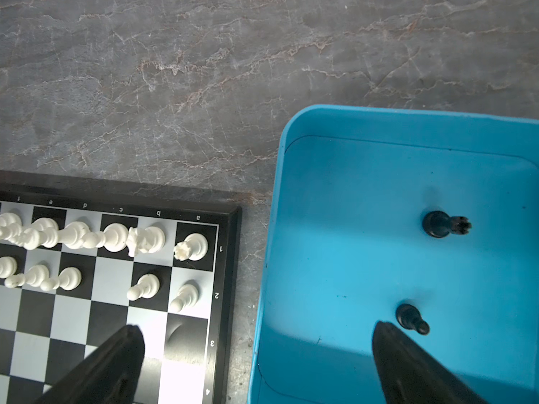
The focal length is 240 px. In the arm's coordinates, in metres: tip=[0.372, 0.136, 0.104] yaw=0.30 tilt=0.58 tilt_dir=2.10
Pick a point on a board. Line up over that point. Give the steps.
Board: at (5, 340)
Where the gripper would land: (264, 303)
Error right in the picture ≈ -0.214 m
Error up in the picture ≈ -0.047 m
Picture right, in the arm's axes = (cos(yaw), sin(yaw)) = (cos(0.30), sin(0.30)) = (0.955, 0.296)
Picture up, in the arm's axes = (-sin(yaw), cos(yaw)) = (-0.296, 0.955)
Move = error right × picture right + error up × picture up = -0.214 × (0.955, 0.296) + (-0.047) × (-0.296, 0.955) = (-0.190, -0.108) m
Target = tip + move = (0.372, 0.136) + (-0.190, -0.108) = (0.182, 0.028) m
Distance to move = √((-0.190)² + (-0.108)²) = 0.219 m
Lined up to begin with (within 0.02 m)? 0.219 ≥ 0.02, so no
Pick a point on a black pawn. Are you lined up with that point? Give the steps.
Black pawn: at (409, 318)
Where the gripper would land: (264, 303)
Error right in the picture ≈ 0.092 m
Error up in the picture ≈ -0.019 m
Picture right, in the arm's axes = (cos(yaw), sin(yaw)) = (cos(0.30), sin(0.30)) = (0.955, 0.296)
Picture up, in the arm's axes = (-sin(yaw), cos(yaw)) = (-0.296, 0.955)
Move = error right × picture right + error up × picture up = 0.092 × (0.955, 0.296) + (-0.019) × (-0.296, 0.955) = (0.093, 0.009) m
Target = tip + move = (0.372, 0.136) + (0.093, 0.009) = (0.465, 0.145) m
Distance to move = √(0.093² + 0.009²) = 0.093 m
Lined up (within 0.02 m)? 0.093 ≥ 0.02, so no
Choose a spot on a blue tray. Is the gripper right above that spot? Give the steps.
Blue tray: at (512, 300)
Where the gripper would land: (264, 303)
Error right in the picture ≈ 0.162 m
Error up in the picture ≈ -0.008 m
Picture right, in the arm's axes = (cos(yaw), sin(yaw)) = (cos(0.30), sin(0.30)) = (0.955, 0.296)
Picture up, in the arm's axes = (-sin(yaw), cos(yaw)) = (-0.296, 0.955)
Move = error right × picture right + error up × picture up = 0.162 × (0.955, 0.296) + (-0.008) × (-0.296, 0.955) = (0.157, 0.040) m
Target = tip + move = (0.372, 0.136) + (0.157, 0.040) = (0.529, 0.176) m
Distance to move = √(0.157² + 0.040²) = 0.162 m
Lined up (within 0.02 m)? 0.162 ≥ 0.02, so no
